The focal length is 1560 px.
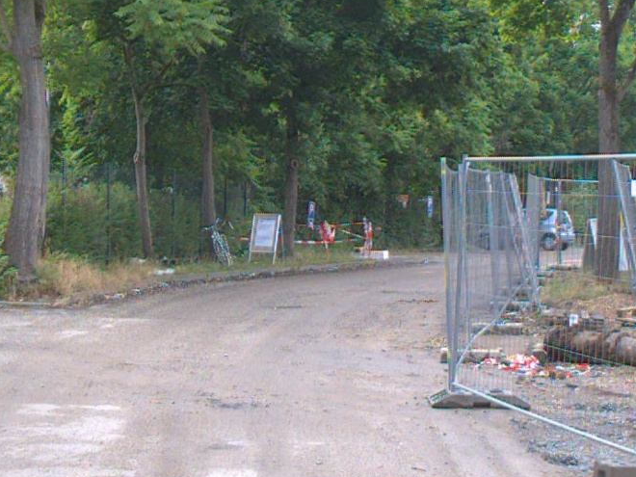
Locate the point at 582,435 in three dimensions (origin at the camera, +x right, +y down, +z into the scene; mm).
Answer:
(1913, 1362, 11497)

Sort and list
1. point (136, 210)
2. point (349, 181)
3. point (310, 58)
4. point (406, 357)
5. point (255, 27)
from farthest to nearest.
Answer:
point (349, 181) > point (310, 58) > point (136, 210) > point (255, 27) > point (406, 357)

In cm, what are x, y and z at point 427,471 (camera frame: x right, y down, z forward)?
(66, 135, 957)

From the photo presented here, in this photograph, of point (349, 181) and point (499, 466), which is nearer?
point (499, 466)

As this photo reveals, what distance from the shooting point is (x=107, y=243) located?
29.3 meters

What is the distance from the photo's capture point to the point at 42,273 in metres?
23.7

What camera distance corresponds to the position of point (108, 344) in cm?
1732

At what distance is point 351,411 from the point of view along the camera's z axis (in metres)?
12.2

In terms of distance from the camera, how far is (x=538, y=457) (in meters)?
10.3

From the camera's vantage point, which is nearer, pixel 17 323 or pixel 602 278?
pixel 17 323

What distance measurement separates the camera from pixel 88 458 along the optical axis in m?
9.67

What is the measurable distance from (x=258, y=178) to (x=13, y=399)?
34056 mm

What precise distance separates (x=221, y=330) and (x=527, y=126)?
51.9m

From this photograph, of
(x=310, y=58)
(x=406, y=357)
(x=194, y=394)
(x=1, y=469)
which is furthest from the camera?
(x=310, y=58)

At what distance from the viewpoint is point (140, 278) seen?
90.2 feet

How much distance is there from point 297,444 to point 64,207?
16.9 metres

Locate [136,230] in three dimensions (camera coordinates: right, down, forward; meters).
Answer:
(-3.71, -0.15, 31.63)

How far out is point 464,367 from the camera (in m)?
15.6

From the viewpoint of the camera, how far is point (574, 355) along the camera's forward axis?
16.8 meters

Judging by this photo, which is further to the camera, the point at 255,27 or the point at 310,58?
the point at 310,58

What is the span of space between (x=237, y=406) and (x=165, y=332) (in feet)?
21.9

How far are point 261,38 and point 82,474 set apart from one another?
25.1 m

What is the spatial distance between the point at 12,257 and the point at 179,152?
22274 millimetres
